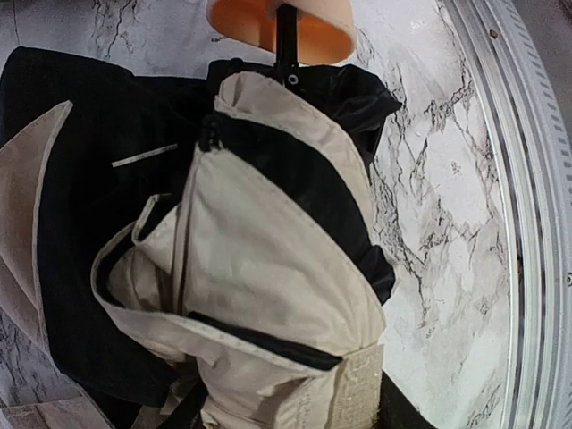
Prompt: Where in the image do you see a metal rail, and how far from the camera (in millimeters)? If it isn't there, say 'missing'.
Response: (536, 222), 154 millimeters

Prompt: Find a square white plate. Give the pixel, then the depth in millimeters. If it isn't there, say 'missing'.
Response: missing

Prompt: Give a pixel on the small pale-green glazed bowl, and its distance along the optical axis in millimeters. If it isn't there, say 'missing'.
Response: missing

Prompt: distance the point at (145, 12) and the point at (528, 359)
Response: 298 millimeters

